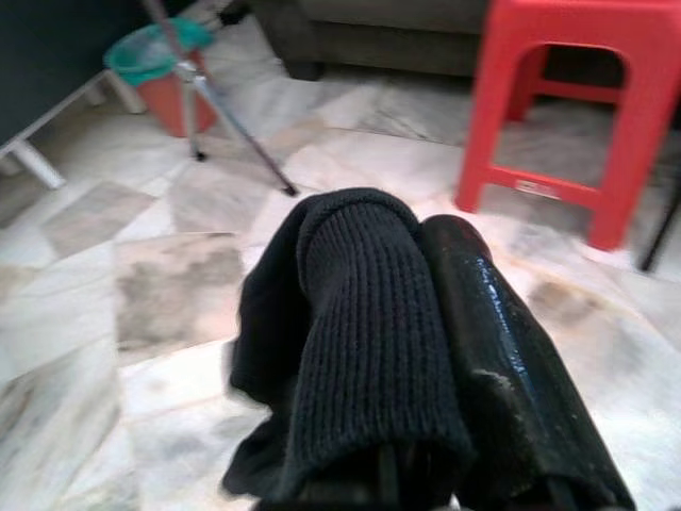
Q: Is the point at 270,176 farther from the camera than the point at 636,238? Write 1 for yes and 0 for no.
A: 1
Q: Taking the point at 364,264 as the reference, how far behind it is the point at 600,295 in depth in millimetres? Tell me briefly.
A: It's 751mm farther away.
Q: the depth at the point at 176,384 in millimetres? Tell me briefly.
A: Close to 864mm.
